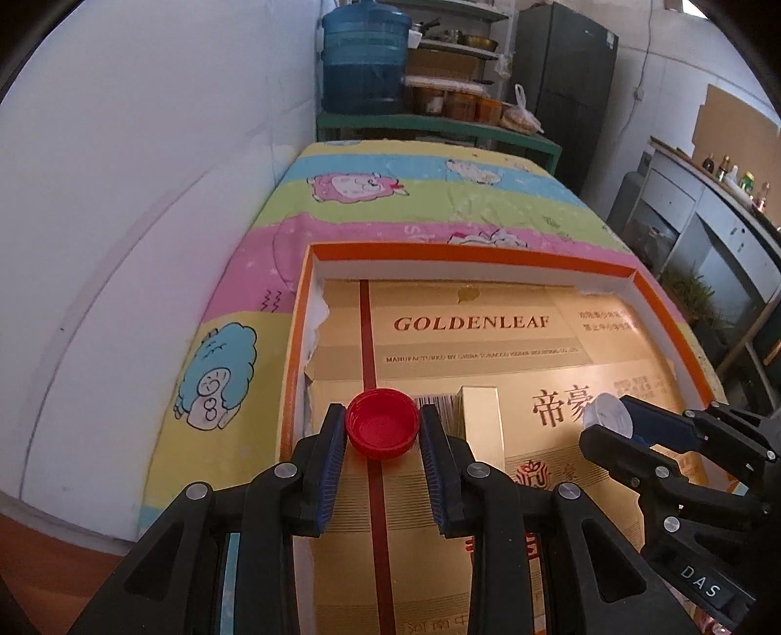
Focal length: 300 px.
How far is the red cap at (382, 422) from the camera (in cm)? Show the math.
Physical span ≈ 3.0 cm
Opposite edges: (382, 388), (382, 459)
Span in pixels = 459 − 388 = 71 px
Depth = focal length × physical span / span in pixels = 300 × 3.0 / 71 = 12.7 cm
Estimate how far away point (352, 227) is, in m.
0.267
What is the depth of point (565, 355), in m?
0.175
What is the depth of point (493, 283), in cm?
22.0
